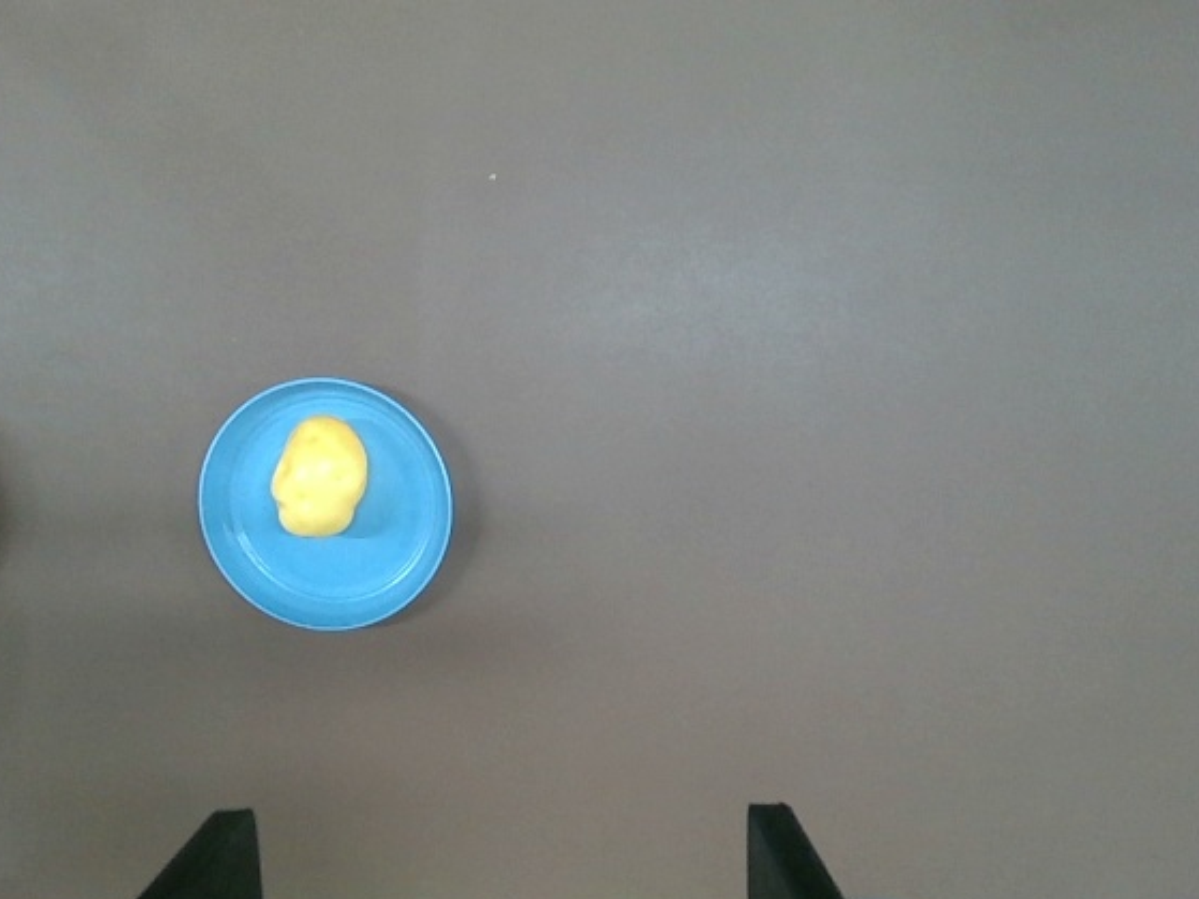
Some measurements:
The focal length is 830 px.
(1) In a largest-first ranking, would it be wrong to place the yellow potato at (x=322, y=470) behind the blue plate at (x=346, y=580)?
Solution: No.
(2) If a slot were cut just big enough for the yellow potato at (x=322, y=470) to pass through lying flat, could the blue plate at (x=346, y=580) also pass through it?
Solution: No.
